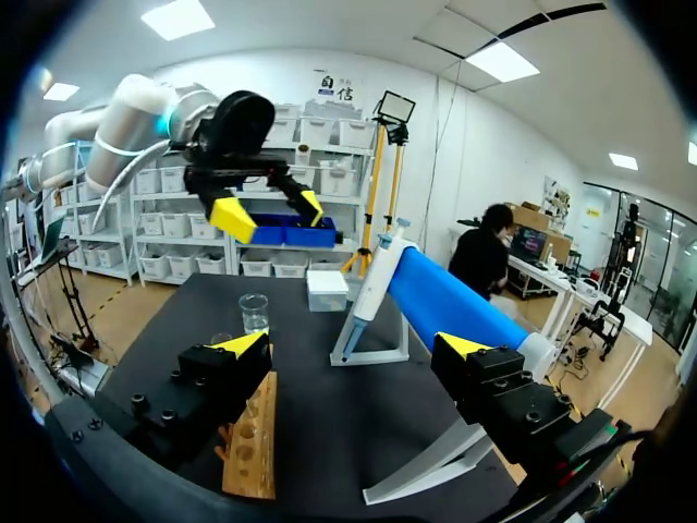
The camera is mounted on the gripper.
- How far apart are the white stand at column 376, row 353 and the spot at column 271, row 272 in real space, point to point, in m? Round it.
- I'd say 1.78m.
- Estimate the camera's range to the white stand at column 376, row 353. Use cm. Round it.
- The camera is 45cm from the white stand at column 376, row 353.
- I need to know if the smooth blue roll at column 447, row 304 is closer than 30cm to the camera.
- yes
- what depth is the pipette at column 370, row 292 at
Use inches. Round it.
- The depth is 12in.
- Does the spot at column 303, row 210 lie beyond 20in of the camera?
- no
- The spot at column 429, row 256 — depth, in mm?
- Depth: 2790mm.
